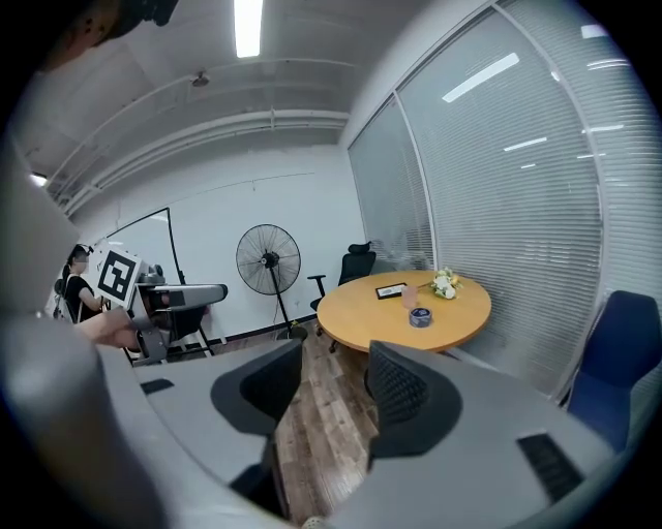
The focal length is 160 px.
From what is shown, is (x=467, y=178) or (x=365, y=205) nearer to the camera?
(x=467, y=178)

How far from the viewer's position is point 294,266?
68.23 inches

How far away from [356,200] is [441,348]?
2026 mm

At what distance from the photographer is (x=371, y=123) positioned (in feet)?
4.254

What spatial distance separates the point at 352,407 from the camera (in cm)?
84.8

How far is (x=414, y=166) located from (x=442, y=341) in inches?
50.23

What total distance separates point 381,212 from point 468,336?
149.5cm

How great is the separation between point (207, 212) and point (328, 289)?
1.974 metres

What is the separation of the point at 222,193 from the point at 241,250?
901 mm

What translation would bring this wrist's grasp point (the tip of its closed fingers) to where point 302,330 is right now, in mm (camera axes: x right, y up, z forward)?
(-396, -784, 1825)

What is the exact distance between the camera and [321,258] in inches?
82.99

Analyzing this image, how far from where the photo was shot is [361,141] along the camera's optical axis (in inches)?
61.24

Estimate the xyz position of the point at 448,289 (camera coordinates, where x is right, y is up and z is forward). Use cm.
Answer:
(56.9, -11.9, 67.0)

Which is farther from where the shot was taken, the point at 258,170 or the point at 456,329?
the point at 258,170

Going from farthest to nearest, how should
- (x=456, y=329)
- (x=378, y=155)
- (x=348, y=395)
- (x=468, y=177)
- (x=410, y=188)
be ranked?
(x=378, y=155)
(x=410, y=188)
(x=348, y=395)
(x=468, y=177)
(x=456, y=329)

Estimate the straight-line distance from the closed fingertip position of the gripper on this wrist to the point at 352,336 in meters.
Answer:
0.526

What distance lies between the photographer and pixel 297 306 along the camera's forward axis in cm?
212.4

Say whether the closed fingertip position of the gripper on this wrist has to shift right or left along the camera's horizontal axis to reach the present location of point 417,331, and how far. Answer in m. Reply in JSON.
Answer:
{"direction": "right", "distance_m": 0.317}

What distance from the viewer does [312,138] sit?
1.951 m

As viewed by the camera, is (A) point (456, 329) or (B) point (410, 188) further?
(B) point (410, 188)

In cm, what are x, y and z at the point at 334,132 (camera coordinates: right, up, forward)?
(1.6, 209.0, 201.4)

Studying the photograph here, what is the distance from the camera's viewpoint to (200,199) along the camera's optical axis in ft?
5.370

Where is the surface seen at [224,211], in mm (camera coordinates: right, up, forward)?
(-1422, 718, 1749)

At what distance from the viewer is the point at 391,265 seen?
1.706 meters

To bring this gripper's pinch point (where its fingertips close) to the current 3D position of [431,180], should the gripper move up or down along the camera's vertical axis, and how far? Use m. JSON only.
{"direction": "up", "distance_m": 0.690}

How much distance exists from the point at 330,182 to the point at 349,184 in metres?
0.264

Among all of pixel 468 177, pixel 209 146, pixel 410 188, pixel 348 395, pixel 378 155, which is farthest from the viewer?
pixel 209 146
